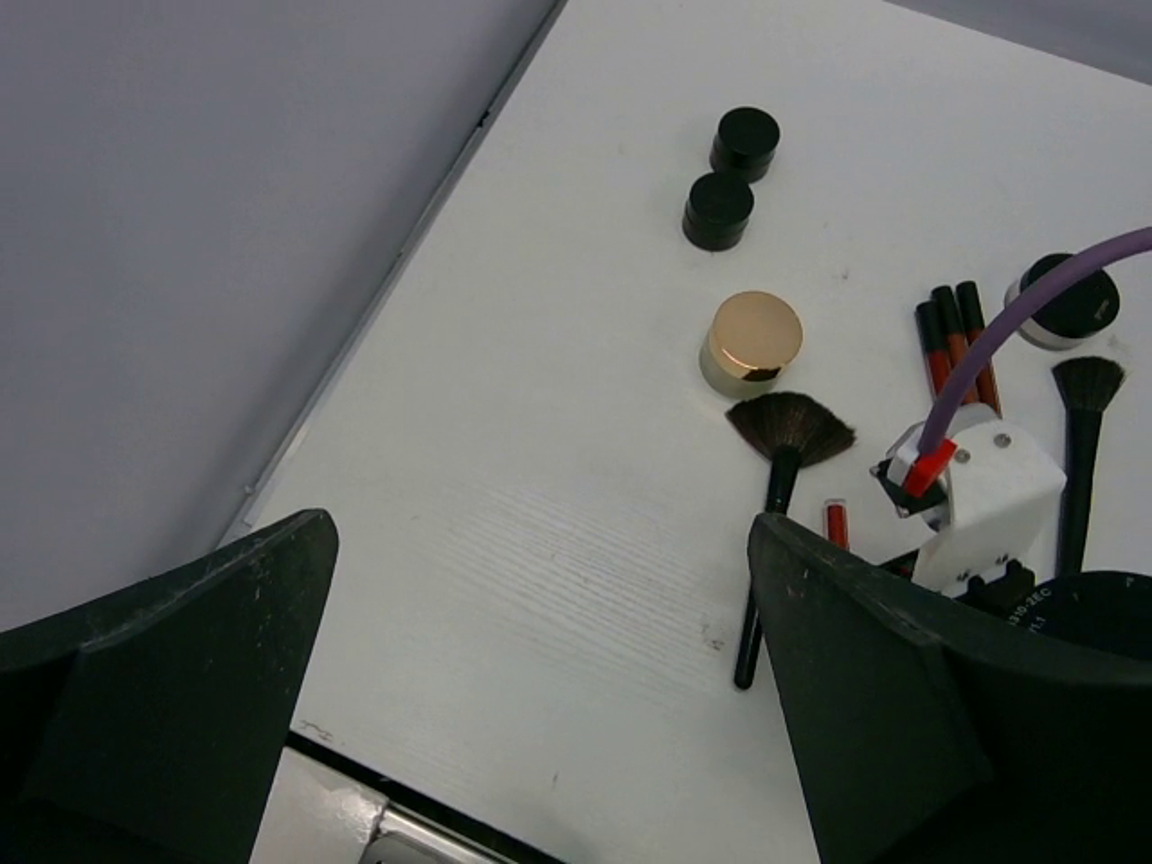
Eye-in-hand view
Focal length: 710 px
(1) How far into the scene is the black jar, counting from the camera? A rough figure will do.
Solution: 47 cm
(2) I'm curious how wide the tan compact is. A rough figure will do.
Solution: 7 cm
